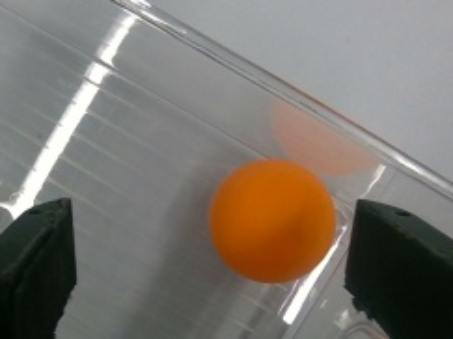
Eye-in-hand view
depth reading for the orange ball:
12.5 cm
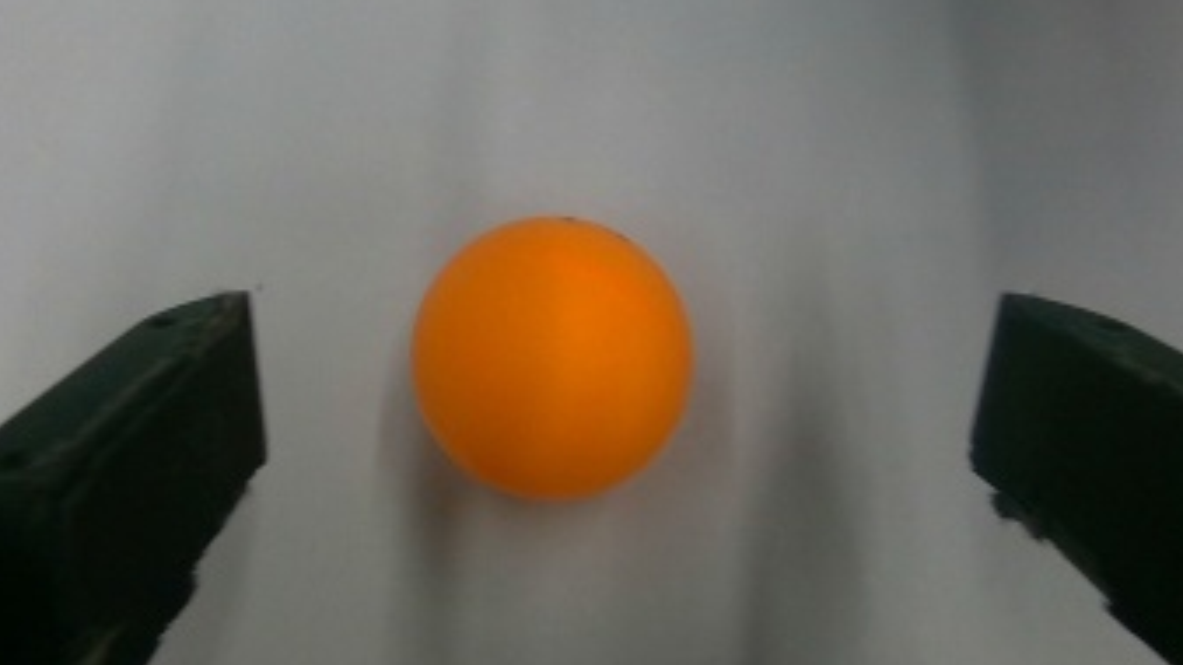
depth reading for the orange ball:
9.6 cm
